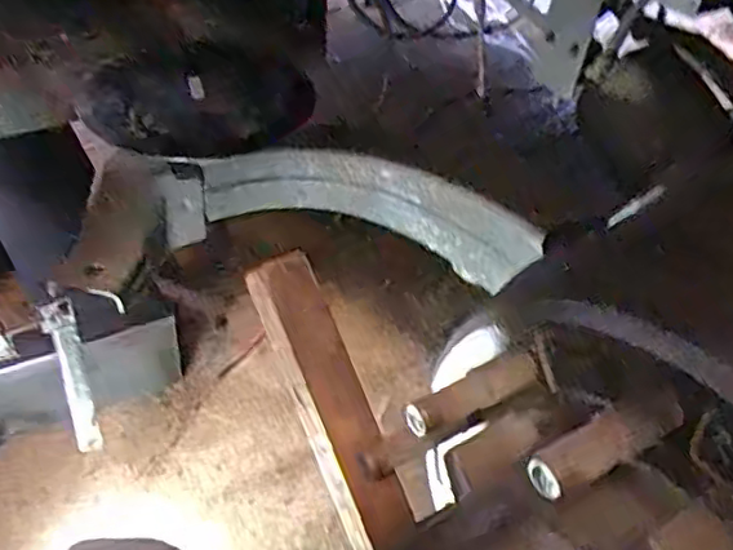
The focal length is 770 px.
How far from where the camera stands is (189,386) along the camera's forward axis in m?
1.245

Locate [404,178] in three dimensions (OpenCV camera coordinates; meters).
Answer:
(0.054, -0.136, 1.082)

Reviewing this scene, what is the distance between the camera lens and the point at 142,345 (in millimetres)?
1170

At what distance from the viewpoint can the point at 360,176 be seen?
3.620ft

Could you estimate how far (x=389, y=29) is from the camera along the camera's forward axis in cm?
166.2

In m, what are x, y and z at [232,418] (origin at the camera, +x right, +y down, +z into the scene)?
(-0.217, 0.233, 1.244)

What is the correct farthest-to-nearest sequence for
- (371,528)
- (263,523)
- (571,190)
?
(571,190), (263,523), (371,528)

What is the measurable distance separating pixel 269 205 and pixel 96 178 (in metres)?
0.260

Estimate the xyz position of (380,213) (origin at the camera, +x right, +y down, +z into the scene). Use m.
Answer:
(0.020, -0.090, 1.132)

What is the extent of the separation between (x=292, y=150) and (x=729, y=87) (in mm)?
628

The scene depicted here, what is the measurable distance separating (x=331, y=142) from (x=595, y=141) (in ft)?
1.320

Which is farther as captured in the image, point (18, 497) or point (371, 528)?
point (18, 497)

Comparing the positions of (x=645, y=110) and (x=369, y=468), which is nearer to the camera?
(x=369, y=468)

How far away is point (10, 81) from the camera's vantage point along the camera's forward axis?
1160 mm

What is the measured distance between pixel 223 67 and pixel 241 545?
0.673 m

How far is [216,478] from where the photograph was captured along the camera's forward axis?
116.3 cm

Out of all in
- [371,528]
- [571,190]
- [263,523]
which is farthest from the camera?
[571,190]

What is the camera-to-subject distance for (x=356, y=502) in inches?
20.49

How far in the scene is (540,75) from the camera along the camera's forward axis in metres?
1.019

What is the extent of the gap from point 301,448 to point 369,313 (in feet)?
1.113

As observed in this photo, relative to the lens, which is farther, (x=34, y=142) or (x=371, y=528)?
(x=34, y=142)

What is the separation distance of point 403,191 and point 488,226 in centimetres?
13.1

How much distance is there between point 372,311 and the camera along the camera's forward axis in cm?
143.9
